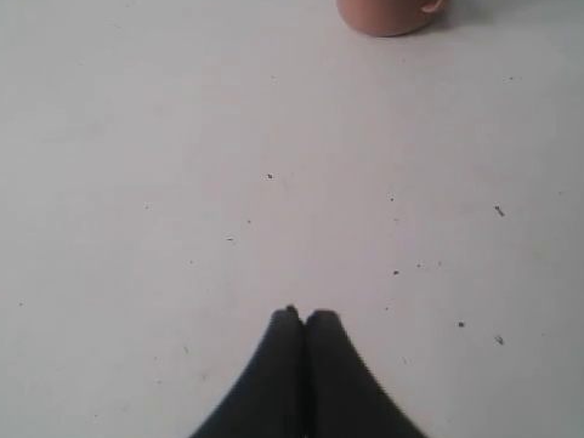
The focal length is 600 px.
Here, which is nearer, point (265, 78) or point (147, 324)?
point (147, 324)

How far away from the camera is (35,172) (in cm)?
41.0

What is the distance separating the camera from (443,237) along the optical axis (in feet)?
0.985

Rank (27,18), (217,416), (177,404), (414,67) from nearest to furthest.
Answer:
(217,416), (177,404), (414,67), (27,18)

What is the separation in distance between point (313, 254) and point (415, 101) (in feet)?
0.446

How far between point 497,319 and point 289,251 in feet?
0.351

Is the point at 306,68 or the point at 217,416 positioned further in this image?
the point at 306,68

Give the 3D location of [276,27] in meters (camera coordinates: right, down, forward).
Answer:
(-0.013, -0.158, 0.488)

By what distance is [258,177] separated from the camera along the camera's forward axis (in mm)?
359

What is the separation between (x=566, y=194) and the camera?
0.304 metres

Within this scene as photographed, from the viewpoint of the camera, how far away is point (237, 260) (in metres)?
0.317

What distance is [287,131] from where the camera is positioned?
15.17 inches

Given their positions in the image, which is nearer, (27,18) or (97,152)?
(97,152)

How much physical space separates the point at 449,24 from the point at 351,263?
23.2cm

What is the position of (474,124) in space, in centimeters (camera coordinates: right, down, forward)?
(10.8, -5.6, 35.4)

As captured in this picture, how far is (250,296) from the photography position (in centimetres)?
29.9

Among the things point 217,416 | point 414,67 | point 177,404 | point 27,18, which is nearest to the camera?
point 217,416

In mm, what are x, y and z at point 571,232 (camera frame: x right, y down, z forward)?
(134, 6, 288)

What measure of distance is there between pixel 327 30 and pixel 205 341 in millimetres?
283

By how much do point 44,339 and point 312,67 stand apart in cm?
25.5

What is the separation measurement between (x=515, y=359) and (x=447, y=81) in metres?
0.203

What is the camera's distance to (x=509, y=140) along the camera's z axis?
338 millimetres

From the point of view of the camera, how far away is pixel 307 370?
0.094 meters
